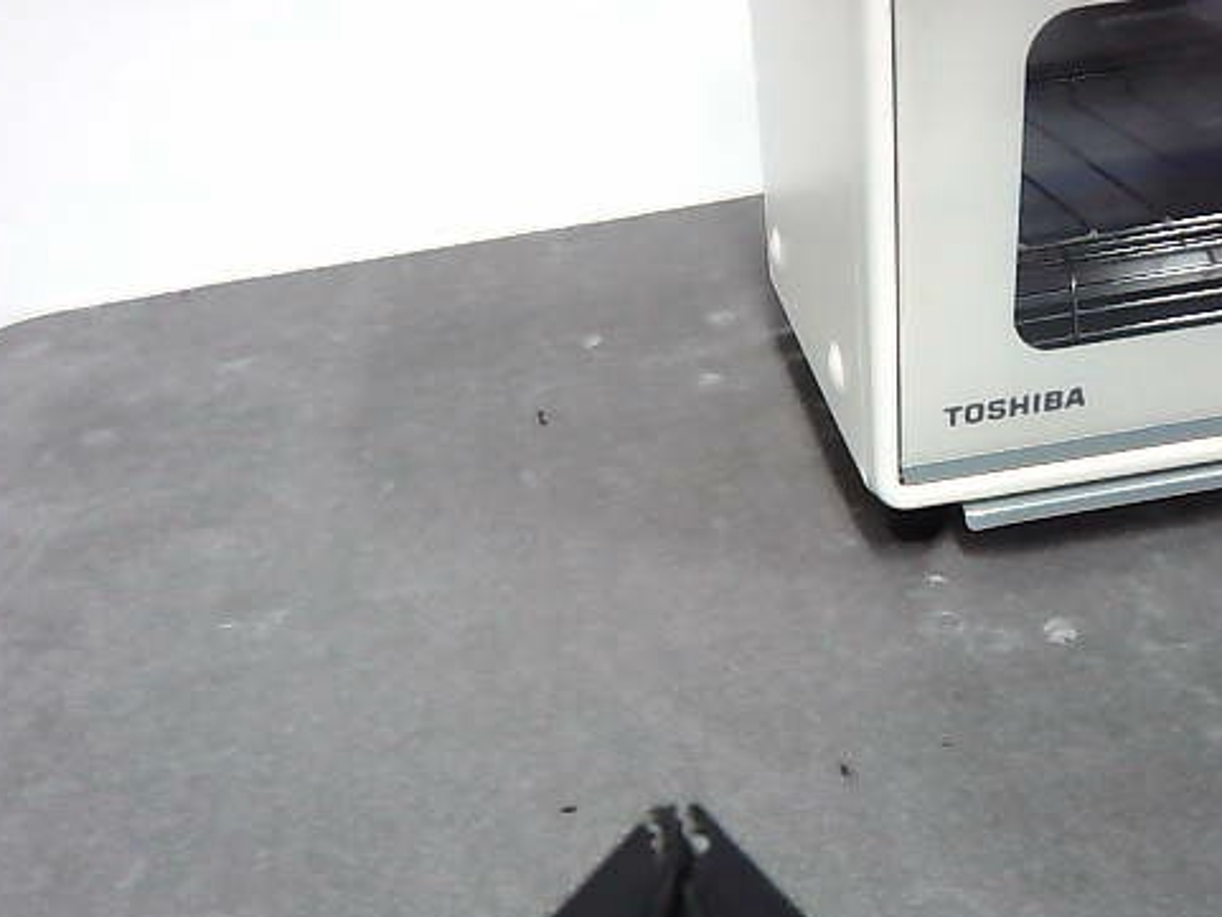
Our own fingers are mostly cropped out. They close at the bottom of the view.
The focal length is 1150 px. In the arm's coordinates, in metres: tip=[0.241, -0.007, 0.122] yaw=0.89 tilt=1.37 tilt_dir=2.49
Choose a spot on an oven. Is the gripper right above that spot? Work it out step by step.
Oven: pixel (964, 283)
Going straight down, the gripper lands: below the image
Offset right in the image ≈ 0.077 m
Offset up in the image ≈ 0.227 m
Image right, in the arm's axes = (cos(yaw), sin(yaw)) = (cos(0.89), sin(0.89)) = (0.629, 0.777)
Image up, in the arm's axes = (-sin(yaw), cos(yaw)) = (-0.777, 0.629)
Move = offset right · image right + offset up · image up = 0.077 · (0.629, 0.777) + 0.227 · (-0.777, 0.629) = (-0.128, 0.203) m
Target = tip + move = (0.241, -0.007) + (-0.128, 0.203) = (0.113, 0.196) m
Length of the move = √((-0.128)² + 0.203²) = 0.240 m
Lined up (within 0.02 m)? 0.240 ≥ 0.02, so no
